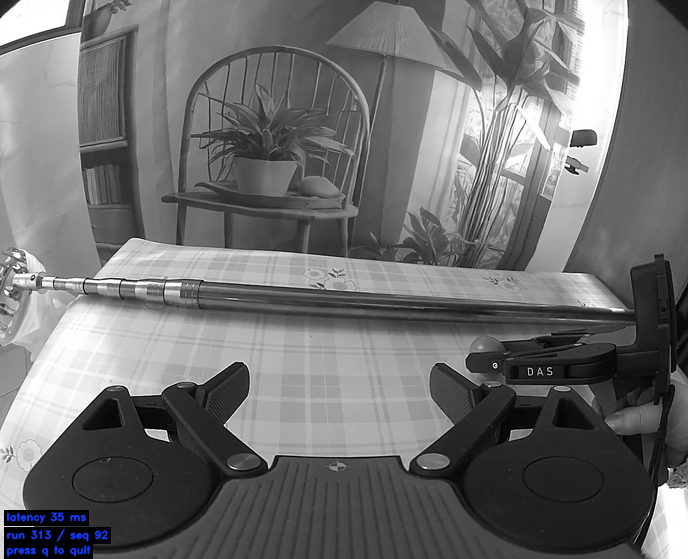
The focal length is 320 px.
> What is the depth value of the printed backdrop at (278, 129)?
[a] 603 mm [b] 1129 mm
[a]
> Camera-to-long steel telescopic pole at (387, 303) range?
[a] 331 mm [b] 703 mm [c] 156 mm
[a]
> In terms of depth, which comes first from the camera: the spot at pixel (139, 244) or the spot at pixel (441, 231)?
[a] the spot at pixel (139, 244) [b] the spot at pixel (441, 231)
[a]
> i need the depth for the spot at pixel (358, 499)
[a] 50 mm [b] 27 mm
[a]
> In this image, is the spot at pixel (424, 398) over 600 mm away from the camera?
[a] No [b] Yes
[a]
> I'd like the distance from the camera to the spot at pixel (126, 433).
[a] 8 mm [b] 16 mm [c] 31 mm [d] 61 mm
[d]
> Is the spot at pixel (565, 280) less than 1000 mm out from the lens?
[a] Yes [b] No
[a]
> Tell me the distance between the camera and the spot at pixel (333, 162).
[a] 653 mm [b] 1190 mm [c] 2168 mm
[a]
